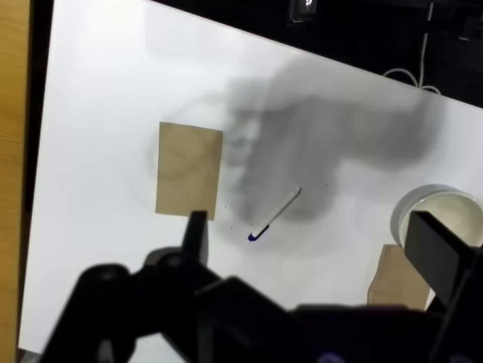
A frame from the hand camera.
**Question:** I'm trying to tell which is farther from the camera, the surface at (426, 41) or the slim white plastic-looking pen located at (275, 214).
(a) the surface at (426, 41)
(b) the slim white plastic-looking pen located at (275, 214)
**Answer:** (a) the surface at (426, 41)

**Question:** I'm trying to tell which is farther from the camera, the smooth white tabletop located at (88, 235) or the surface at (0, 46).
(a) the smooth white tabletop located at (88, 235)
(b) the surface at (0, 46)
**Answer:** (a) the smooth white tabletop located at (88, 235)

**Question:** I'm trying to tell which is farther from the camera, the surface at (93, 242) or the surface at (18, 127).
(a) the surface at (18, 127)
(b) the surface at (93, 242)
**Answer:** (b) the surface at (93, 242)

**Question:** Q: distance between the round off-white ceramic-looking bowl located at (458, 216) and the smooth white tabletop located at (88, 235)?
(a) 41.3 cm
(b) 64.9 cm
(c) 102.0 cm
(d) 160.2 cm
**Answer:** (b) 64.9 cm

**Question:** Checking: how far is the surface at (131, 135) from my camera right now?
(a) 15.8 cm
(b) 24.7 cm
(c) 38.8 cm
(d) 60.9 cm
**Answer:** (d) 60.9 cm

